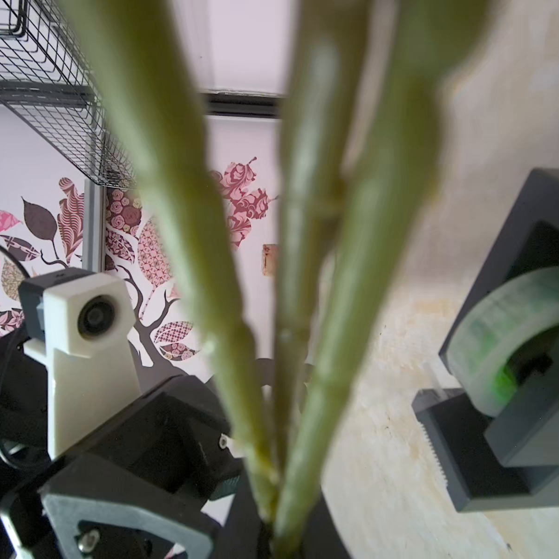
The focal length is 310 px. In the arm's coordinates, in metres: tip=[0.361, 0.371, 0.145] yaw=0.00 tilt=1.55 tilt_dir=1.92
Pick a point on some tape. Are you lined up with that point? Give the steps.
Tape: at (521, 315)
Where the gripper would land if lowered vertically: (523, 455)
Gap right in the image ~ 0.037 m
Gap up in the image ~ 0.023 m
Image right, in the arm's axes = (cos(yaw), sin(yaw)) = (cos(0.00), sin(0.00)) = (1.000, 0.000)
Image up, in the arm's axes = (-sin(yaw), cos(yaw)) = (0.000, 1.000)
Move = gap right * image right + gap up * image up = 0.037 * (1.000, 0.000) + 0.023 * (0.000, 1.000) = (0.037, 0.023) m
New position = tip + move = (0.361, 0.371) + (0.037, 0.023) = (0.398, 0.394) m
Length of the move = sqrt(0.037**2 + 0.023**2) = 0.044 m
Lined up (within 0.02 m)? 0.044 >= 0.02, so no
